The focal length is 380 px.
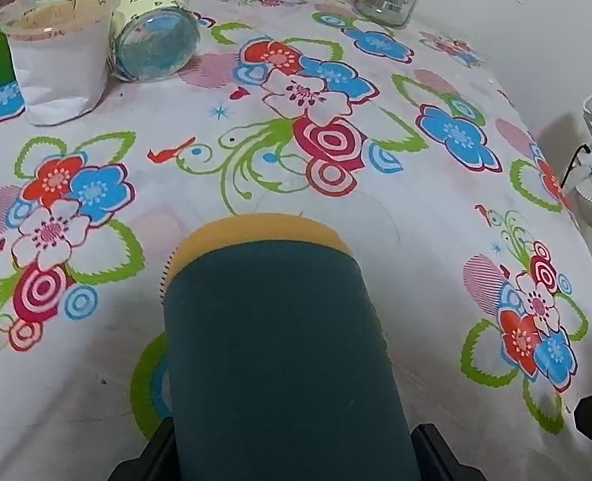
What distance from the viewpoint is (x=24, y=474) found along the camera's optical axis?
3.66 inches

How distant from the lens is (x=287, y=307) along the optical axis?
89 mm

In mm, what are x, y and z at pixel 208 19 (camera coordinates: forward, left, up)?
(345, 88, 235)

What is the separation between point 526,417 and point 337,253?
0.137 m

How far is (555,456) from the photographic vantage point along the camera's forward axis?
14.0 cm

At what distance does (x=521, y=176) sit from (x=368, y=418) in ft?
0.958

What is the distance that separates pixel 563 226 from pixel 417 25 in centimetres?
39.7

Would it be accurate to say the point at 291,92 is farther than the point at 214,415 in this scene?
Yes

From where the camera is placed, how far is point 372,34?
411 millimetres

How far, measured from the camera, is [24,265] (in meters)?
0.145

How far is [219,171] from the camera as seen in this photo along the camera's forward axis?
7.97 inches

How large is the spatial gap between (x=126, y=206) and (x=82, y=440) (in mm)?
111

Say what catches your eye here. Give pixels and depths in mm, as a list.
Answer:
- dark teal cup (292, 425): 74 mm
- white paper cup (58, 70): 182 mm

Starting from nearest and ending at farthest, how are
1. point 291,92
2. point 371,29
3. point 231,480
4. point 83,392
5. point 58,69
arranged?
point 231,480, point 83,392, point 58,69, point 291,92, point 371,29

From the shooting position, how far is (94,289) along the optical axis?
146 millimetres

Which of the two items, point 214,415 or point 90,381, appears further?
point 90,381

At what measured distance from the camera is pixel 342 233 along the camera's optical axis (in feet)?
0.633

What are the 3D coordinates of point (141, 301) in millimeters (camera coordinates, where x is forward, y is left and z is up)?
(148, 63, -23)
